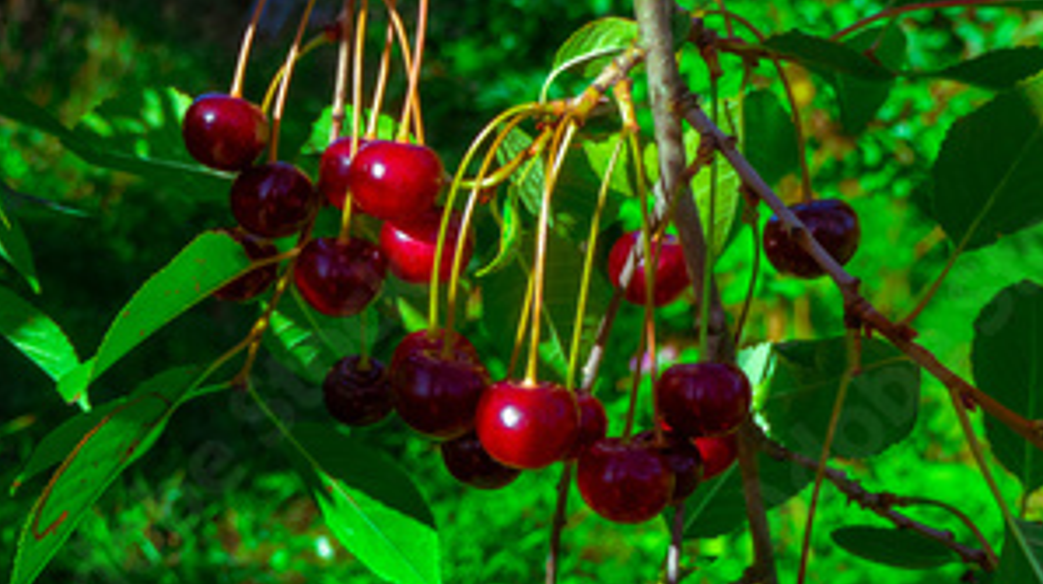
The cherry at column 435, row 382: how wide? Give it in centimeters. 1.8cm
